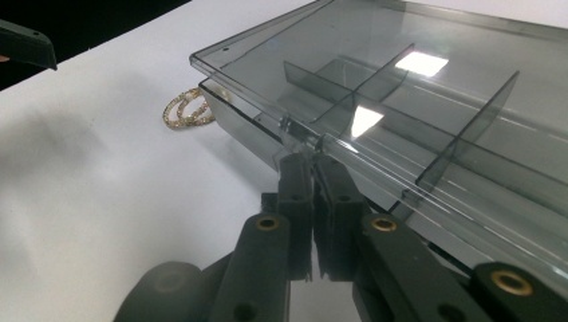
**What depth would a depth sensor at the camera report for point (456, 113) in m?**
The distance between the camera and point (456, 113) comes out to 0.17 m.

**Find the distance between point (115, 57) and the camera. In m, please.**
In camera coordinates, point (115, 57) has a depth of 0.32 m.

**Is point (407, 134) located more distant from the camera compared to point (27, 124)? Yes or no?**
no

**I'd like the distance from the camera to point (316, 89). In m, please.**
Seen from the camera, point (316, 89) lies at a depth of 0.19 m.

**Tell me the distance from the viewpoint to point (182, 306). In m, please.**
From the lens, point (182, 306) is about 0.05 m away.

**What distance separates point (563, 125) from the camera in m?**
Point (563, 125) is at a depth of 0.15 m.

